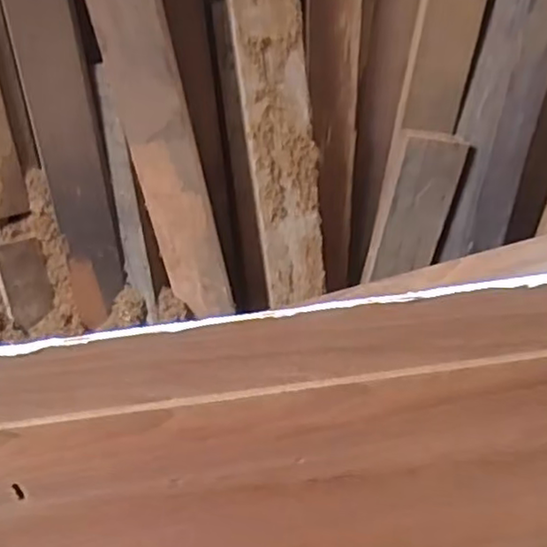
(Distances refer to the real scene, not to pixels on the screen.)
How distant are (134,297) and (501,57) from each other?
2.720ft

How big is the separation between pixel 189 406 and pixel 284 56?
947 millimetres

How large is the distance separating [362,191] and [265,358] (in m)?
1.16

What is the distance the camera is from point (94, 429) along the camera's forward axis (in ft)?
1.05

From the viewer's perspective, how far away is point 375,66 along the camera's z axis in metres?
1.33

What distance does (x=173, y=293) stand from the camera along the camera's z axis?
1.31 meters

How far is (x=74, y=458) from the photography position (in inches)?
13.09

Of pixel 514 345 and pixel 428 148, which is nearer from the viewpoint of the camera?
pixel 514 345

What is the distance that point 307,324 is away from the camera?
30.3 cm

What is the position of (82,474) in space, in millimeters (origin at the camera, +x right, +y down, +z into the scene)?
(-108, 114, 345)

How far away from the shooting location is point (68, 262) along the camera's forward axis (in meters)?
1.26

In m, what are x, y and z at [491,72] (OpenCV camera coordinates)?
(0.396, -0.365, 1.263)

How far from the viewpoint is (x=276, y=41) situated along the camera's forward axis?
1143 millimetres

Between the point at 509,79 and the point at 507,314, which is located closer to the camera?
the point at 507,314

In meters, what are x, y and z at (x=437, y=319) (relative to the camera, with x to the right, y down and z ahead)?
(0.077, 0.023, 0.314)

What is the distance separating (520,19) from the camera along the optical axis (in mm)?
1223

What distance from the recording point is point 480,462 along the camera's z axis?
41.1 cm

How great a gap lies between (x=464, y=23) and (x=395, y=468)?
3.584 feet

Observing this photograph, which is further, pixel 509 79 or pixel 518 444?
pixel 509 79

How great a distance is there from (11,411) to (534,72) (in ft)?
4.00

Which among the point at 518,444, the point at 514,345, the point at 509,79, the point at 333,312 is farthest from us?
the point at 509,79

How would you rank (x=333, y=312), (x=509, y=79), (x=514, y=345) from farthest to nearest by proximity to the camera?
(x=509, y=79) > (x=514, y=345) > (x=333, y=312)

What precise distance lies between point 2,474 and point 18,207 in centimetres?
96.0
